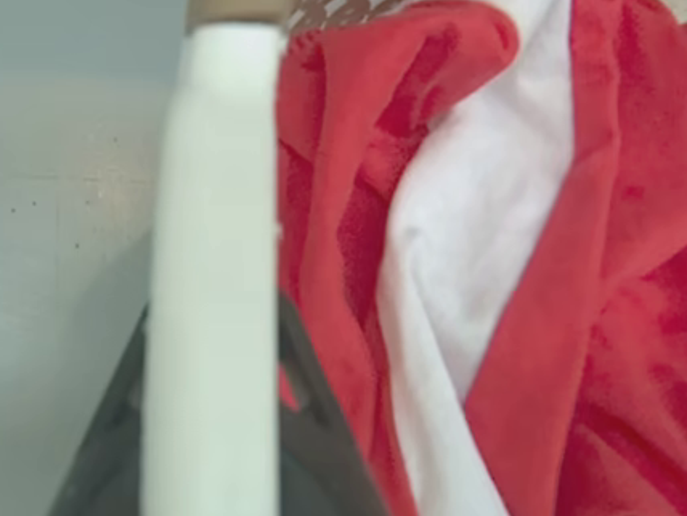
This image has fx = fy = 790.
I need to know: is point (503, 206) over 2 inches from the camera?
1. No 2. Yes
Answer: 2. Yes
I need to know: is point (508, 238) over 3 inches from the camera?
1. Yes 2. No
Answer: 1. Yes
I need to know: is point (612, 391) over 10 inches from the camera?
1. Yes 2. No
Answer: 2. No
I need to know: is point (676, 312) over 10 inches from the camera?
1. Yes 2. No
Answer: 2. No
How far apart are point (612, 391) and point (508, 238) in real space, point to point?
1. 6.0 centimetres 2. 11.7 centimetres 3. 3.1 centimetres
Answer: 3. 3.1 centimetres
